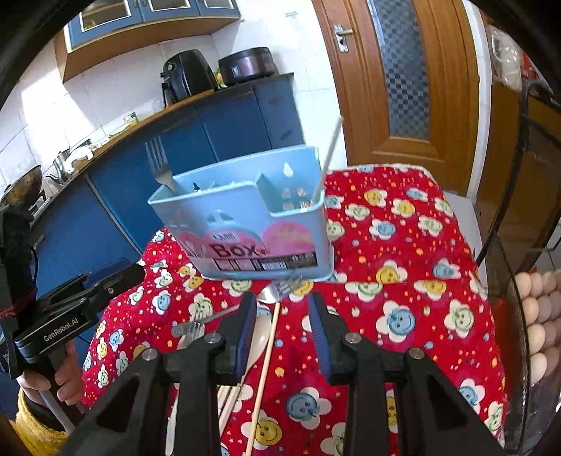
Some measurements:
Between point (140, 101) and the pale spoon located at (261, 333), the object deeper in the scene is point (140, 101).
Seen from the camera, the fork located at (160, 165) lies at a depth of 0.22 metres.
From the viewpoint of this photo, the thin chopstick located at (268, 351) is 0.19 metres away.
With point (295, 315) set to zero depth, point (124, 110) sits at 0.52 metres.
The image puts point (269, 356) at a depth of 0.19 metres.
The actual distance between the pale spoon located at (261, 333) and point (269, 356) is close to 0.03 metres.
